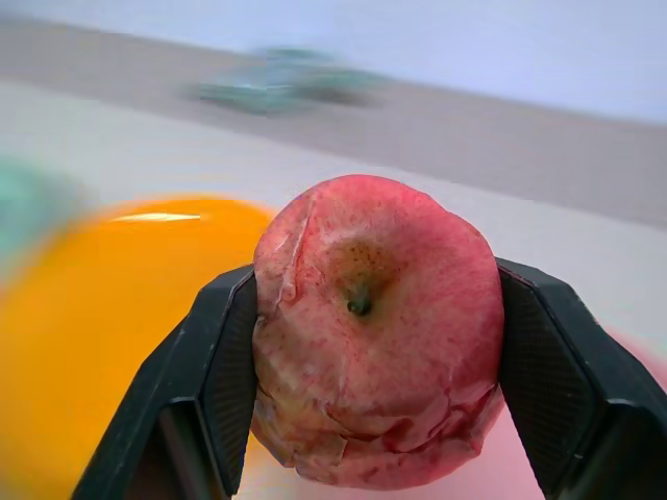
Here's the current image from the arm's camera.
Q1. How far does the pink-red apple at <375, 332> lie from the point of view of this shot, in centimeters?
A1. 7.9 centimeters

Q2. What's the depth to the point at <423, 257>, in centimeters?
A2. 8.4 centimeters

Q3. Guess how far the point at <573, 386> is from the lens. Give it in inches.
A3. 2.4 inches

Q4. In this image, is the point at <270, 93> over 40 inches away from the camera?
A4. nope

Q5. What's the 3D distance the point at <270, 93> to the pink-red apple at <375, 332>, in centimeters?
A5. 44.1 centimeters

